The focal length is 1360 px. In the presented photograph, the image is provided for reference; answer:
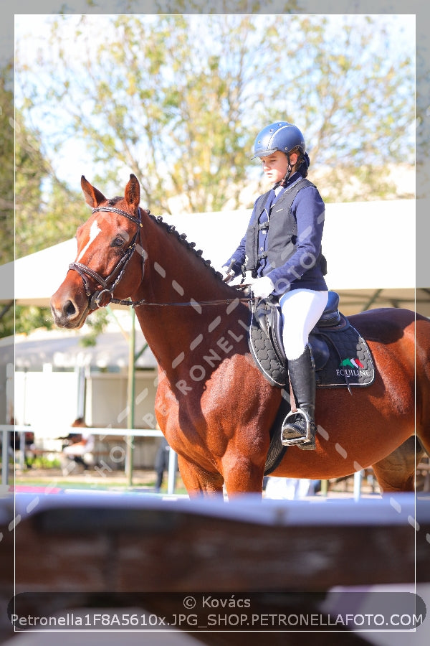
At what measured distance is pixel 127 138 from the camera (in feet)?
111

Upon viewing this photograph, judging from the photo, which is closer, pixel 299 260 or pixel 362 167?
pixel 299 260

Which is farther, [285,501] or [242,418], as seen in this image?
[242,418]

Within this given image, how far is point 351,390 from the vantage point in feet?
25.8

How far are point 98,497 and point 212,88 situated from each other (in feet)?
102

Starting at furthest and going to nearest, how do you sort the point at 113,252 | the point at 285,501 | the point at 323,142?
the point at 323,142 > the point at 113,252 > the point at 285,501

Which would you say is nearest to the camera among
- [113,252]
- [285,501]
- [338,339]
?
[285,501]

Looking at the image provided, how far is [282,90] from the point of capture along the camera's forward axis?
3300cm

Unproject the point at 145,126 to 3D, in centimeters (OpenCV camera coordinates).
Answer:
(-168, -477, 3309)

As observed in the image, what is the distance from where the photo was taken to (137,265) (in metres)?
7.09

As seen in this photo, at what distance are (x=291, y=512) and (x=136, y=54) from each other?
31.2 metres

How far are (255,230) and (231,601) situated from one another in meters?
5.27

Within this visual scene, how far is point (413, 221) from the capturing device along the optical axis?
1678cm

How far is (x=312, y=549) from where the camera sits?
2701 mm

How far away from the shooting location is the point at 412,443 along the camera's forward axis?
30.1 ft

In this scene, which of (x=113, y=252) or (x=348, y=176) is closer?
(x=113, y=252)

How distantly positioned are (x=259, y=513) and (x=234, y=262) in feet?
19.1

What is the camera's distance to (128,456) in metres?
20.3

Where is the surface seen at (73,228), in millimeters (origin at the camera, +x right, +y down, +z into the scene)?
(-3619, -2409, 34781)

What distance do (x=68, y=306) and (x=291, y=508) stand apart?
3.80 metres

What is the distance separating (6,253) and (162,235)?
3.80 m

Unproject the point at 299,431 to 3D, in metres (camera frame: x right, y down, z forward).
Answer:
(0.43, 0.55, 6.96)

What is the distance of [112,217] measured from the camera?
6.91 metres
